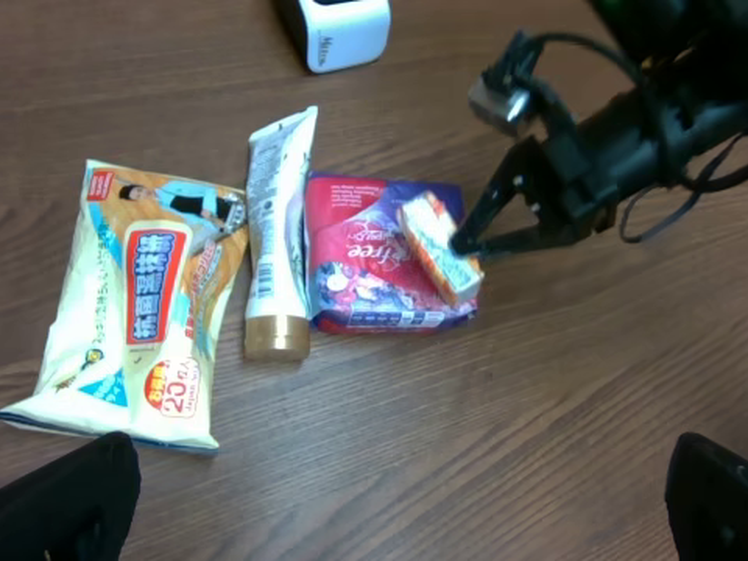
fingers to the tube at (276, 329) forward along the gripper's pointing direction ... 235 mm.
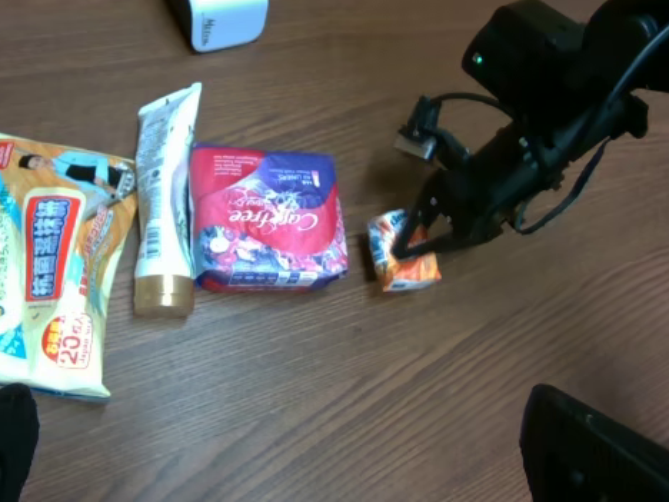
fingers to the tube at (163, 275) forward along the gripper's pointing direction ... 241 mm.
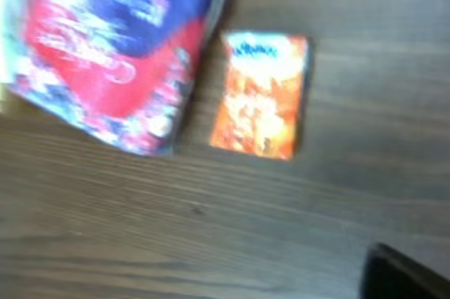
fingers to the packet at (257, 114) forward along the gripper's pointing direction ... 166 mm.
